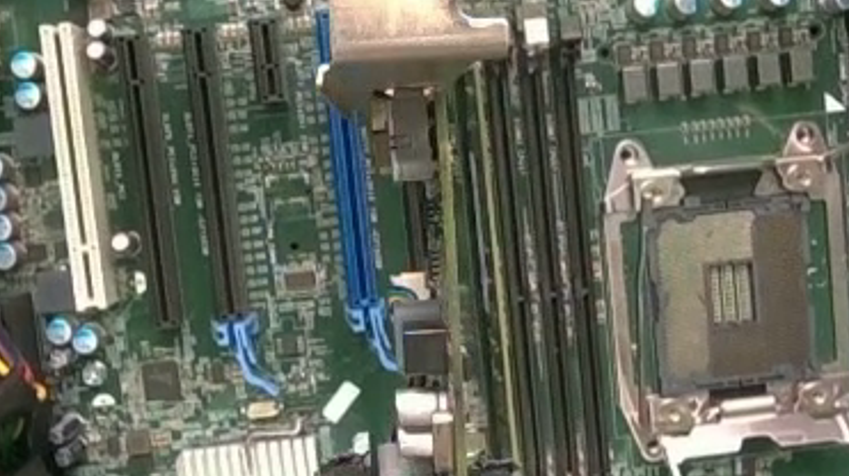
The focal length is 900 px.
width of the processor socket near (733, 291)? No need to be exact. 76 millimetres
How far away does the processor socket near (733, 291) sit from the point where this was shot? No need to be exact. 283 millimetres
